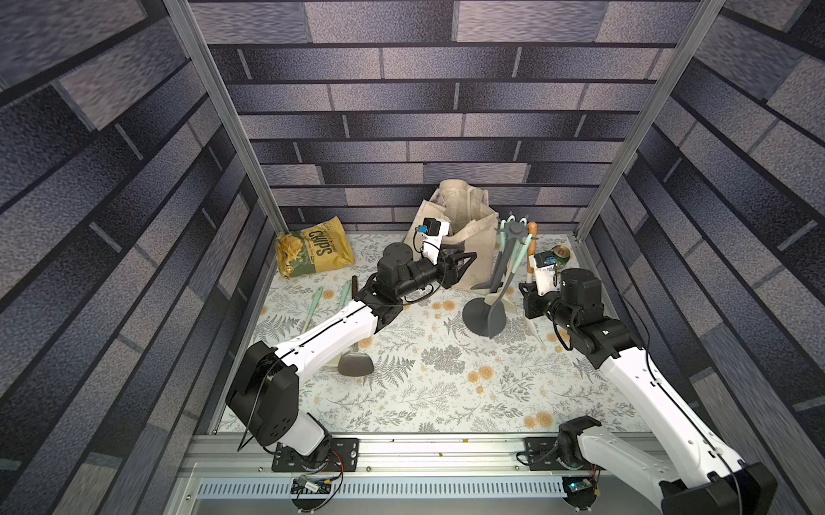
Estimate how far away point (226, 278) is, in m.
0.909
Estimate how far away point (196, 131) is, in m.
0.782
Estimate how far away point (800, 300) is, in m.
0.547
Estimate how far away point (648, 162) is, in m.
0.914
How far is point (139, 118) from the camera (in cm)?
61.3
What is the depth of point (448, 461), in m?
0.753
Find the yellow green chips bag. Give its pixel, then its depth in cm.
(326, 245), 109.7 cm
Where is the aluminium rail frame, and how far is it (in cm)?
(464, 477), 75.3 cm
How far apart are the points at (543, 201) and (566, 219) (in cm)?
14.6
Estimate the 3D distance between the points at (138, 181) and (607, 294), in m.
1.356
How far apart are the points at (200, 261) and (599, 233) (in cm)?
129.6
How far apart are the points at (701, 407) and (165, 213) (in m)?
1.309
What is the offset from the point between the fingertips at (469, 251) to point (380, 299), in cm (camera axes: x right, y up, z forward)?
-19.2, -9.8, -10.9
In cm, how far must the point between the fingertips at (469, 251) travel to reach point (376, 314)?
27.1
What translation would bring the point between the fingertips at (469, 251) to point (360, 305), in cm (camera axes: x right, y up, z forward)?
-22.7, -10.6, -13.5
